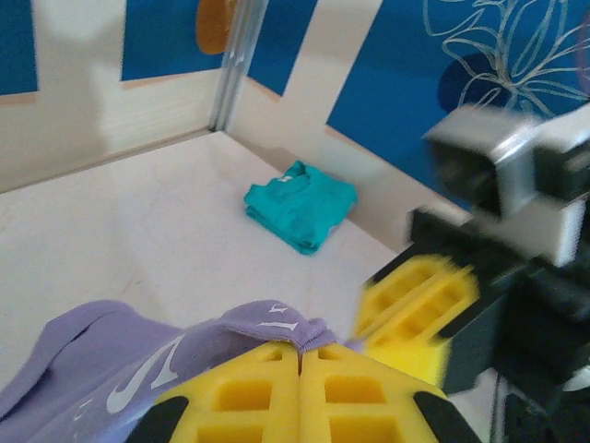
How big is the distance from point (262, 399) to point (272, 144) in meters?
0.779

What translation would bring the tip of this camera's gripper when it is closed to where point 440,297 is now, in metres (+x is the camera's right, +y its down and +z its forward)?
(0.064, 0.000, 0.070)

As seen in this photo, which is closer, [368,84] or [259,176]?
[368,84]

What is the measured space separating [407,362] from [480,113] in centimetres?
11.2

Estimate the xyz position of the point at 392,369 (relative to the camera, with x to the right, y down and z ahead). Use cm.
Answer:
(2.0, 3.0, 7.3)

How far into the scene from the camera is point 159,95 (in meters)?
0.654

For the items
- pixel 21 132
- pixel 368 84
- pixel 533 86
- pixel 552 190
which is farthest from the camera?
pixel 368 84

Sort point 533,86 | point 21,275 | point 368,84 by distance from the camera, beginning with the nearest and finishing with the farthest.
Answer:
point 21,275, point 533,86, point 368,84

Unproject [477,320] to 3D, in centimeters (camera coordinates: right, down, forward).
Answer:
(7.6, 4.2, 15.0)

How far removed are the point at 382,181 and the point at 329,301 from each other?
0.293 m

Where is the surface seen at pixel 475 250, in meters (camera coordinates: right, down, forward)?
(0.089, 0.015, 0.179)

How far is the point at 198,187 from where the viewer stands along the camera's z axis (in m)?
0.647

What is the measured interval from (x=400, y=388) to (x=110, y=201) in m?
0.566

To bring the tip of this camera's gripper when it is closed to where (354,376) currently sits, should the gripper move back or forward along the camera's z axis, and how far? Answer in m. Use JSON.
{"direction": "back", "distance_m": 0.022}

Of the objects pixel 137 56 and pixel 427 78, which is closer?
pixel 137 56

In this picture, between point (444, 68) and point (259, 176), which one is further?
point (259, 176)

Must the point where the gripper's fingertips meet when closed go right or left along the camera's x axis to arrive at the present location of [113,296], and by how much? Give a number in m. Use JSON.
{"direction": "left", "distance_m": 0.220}

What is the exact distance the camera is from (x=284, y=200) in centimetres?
62.8

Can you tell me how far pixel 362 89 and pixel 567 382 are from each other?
1.994 feet

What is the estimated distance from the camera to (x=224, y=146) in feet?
2.573

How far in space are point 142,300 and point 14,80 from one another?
0.308m

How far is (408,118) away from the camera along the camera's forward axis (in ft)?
2.157

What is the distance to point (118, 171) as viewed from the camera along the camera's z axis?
59.9 cm

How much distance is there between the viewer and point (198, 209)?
1.978 feet

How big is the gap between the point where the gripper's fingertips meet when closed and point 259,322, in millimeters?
14

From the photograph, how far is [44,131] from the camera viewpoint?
505 millimetres

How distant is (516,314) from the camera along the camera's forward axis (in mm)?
169
